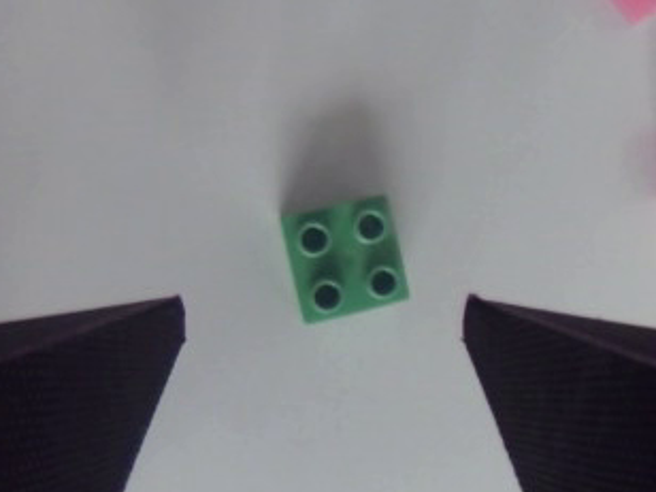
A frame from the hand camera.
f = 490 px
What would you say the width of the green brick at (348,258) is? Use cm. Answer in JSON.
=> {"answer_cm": 3.1}
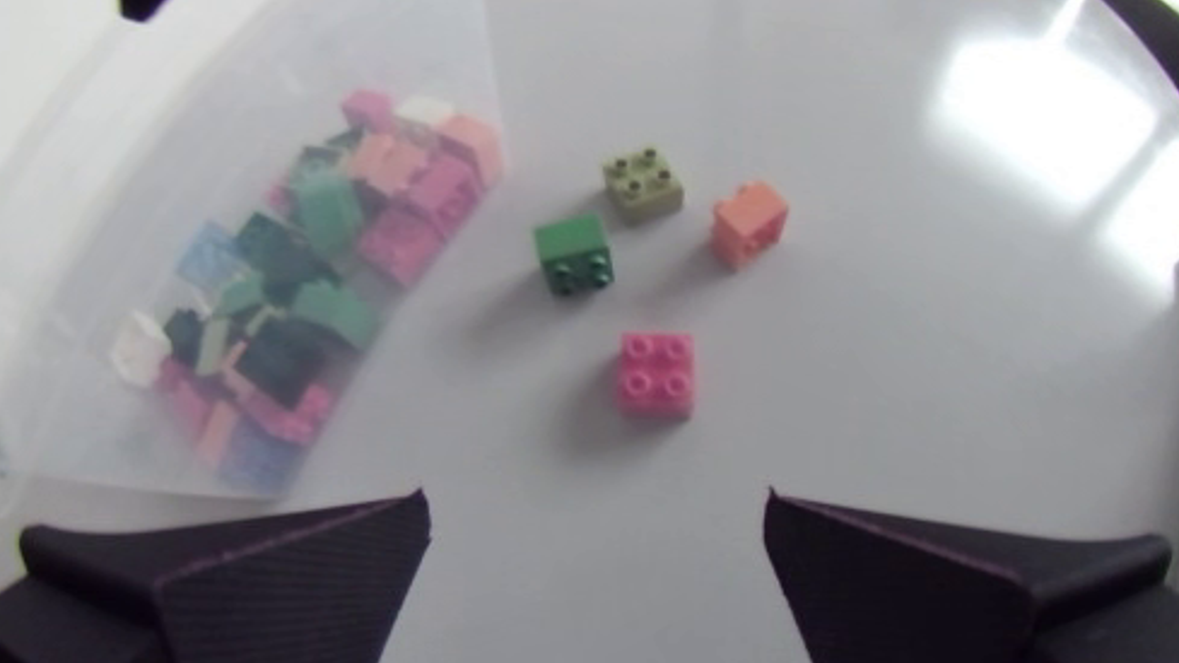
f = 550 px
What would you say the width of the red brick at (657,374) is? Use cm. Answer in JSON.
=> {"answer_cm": 3.2}
